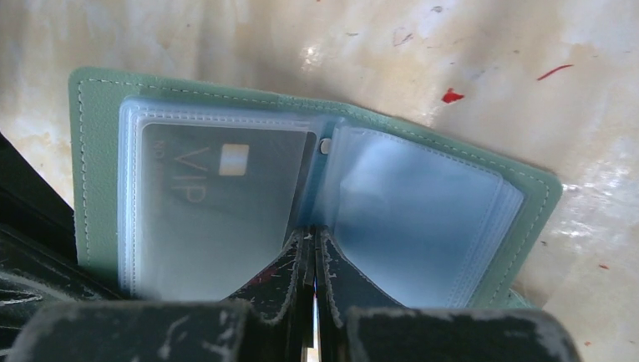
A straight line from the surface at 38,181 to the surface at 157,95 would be 5.9 centimetres long.
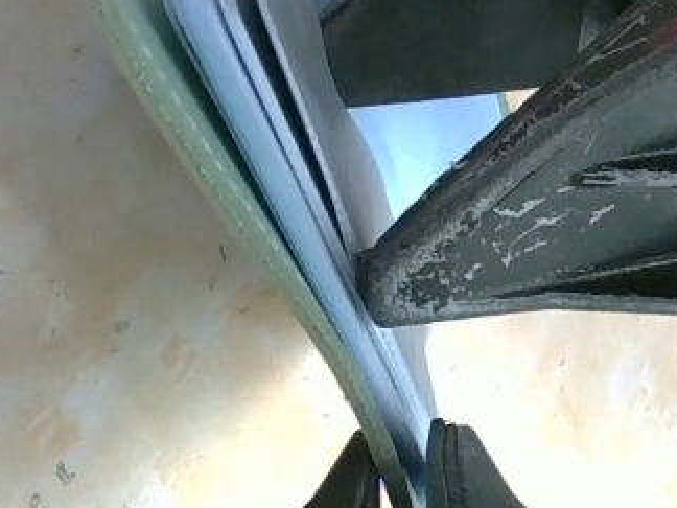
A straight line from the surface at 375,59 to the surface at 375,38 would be 0.4 centimetres long.
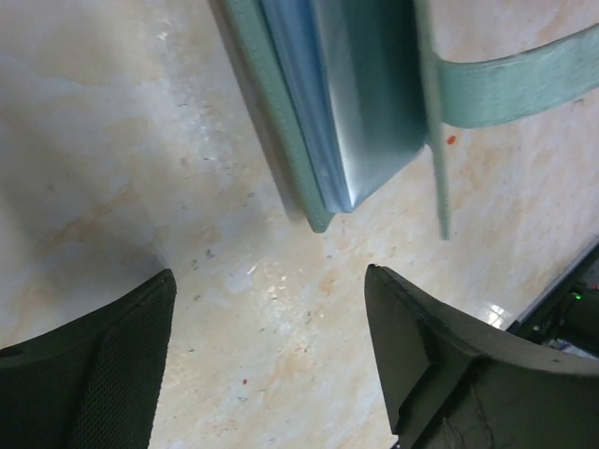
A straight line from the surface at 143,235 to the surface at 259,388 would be 11.2 centimetres long.
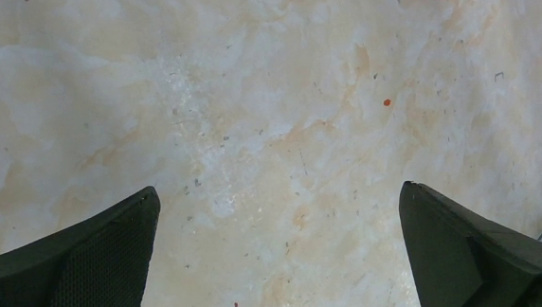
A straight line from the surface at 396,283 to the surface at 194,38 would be 23.5 centimetres long.
